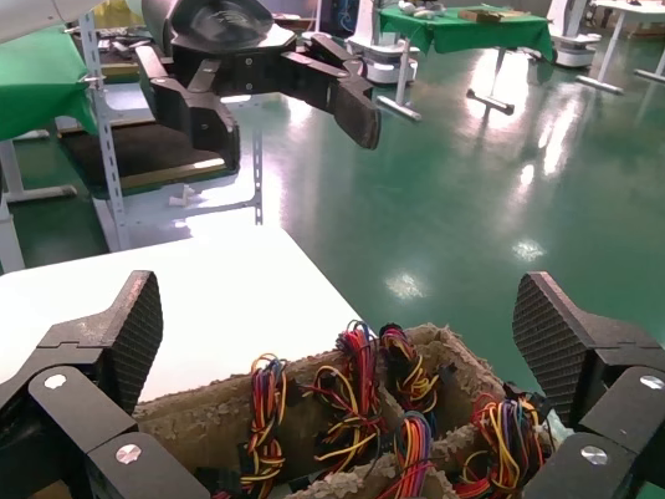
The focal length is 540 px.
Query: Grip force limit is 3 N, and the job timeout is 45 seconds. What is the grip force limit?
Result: 3 N
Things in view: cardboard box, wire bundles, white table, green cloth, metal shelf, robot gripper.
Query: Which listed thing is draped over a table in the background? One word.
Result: Cloth
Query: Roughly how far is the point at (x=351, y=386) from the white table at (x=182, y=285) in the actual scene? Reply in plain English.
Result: About 0.56 meters, straight-line.
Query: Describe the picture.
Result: Gripper fingers frame a worn cardboard box of colourful wire bundles beside a white table, with another robot gripper above and green-covered tables on a shiny green floor behind.
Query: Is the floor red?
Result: No, it's green.
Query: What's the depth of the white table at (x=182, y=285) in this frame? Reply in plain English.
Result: Close to 0.94 meters.
